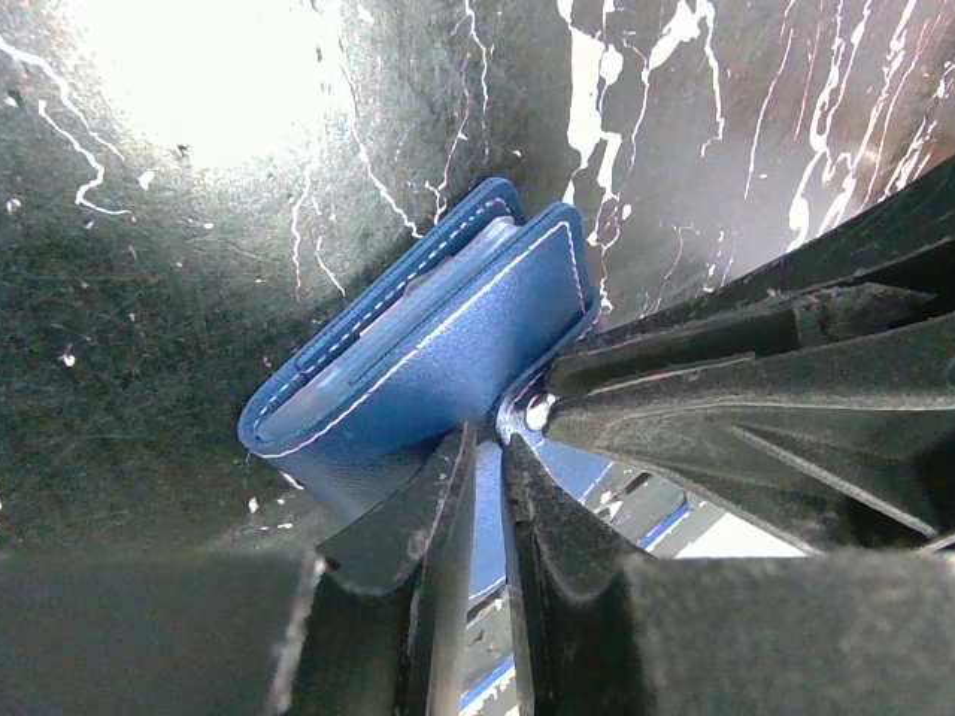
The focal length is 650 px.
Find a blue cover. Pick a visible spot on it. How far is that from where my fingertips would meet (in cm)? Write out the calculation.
Where the fingertips would meet: at (482, 441), depth: about 14.9 cm
Blue cover: at (454, 373), depth: about 13.3 cm
Ahead = object depth - fingertip depth = 13.3 - 14.9 = -1.6 cm
Right of the fingertips: about -0.6 cm
Down from the fingertips: about -1.6 cm
Distance = sqrt(ahead^2 + right^2 + down^2) = sqrt((-1.6)^2 + (-0.6)^2 + (-1.6)^2) = 2.3 cm
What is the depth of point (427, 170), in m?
0.123
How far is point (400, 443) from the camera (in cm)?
13.3
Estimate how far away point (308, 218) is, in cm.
11.1
